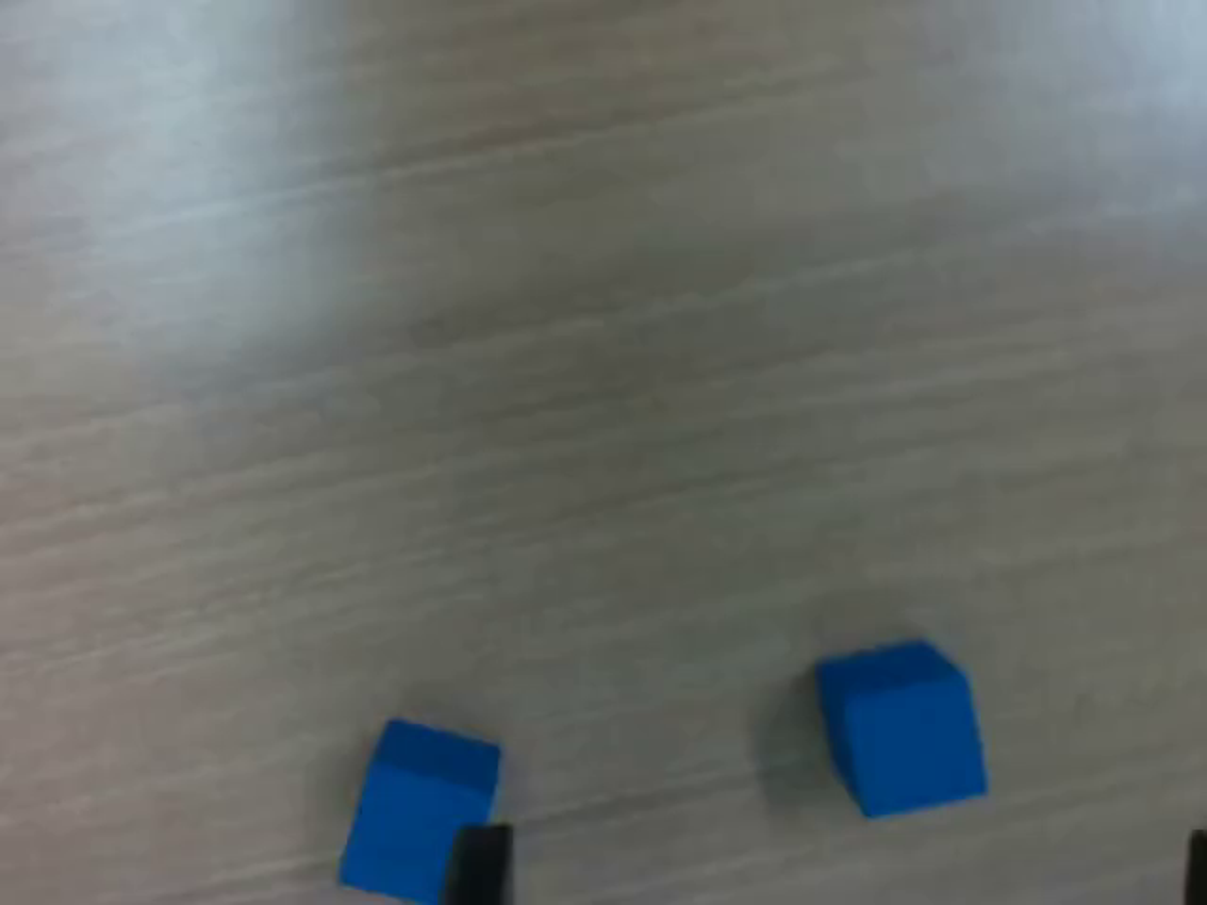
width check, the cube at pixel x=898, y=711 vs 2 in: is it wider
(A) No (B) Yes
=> (A) No
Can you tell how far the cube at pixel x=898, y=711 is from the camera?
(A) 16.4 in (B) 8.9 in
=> (B) 8.9 in
